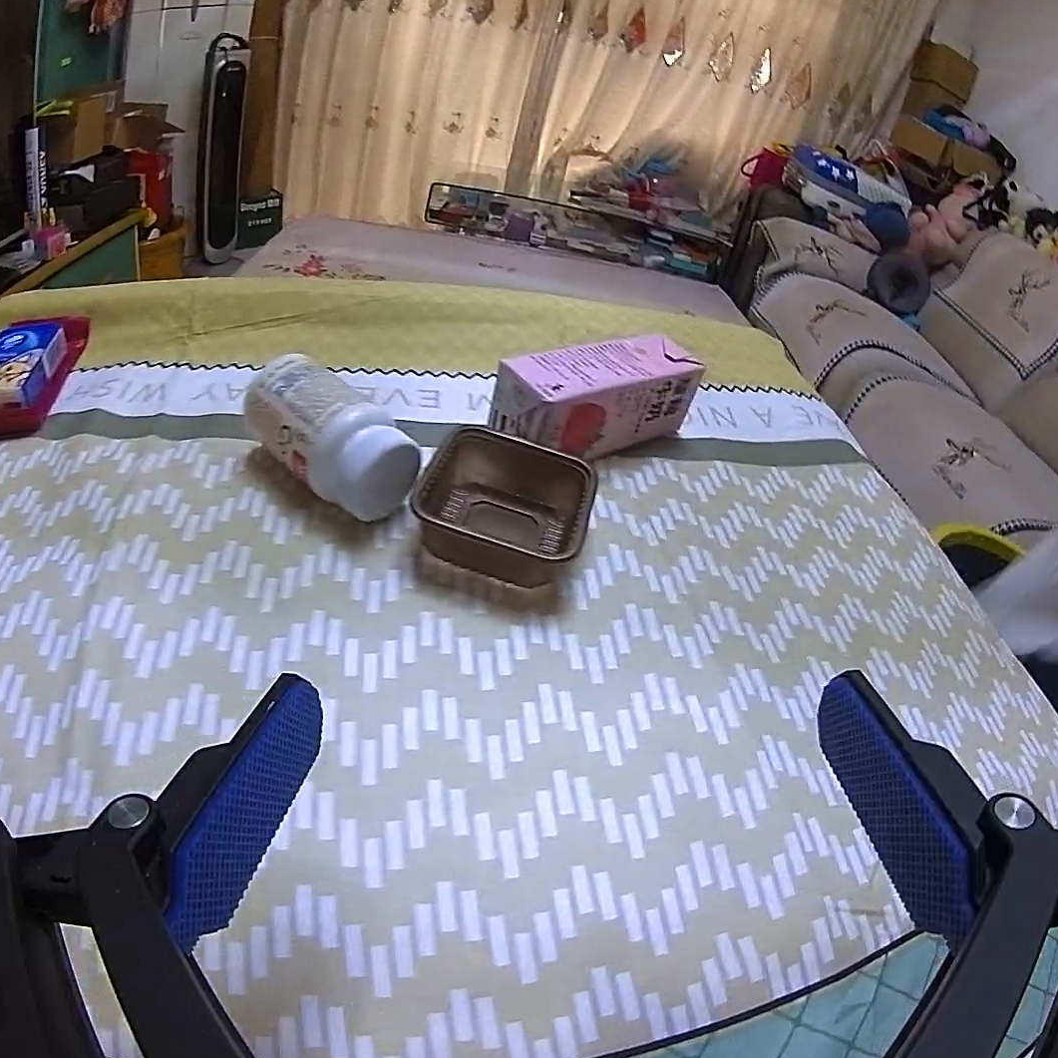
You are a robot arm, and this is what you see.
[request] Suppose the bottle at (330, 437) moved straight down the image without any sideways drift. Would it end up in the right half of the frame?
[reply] No
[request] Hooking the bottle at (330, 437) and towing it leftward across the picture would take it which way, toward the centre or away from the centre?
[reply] Away from the centre
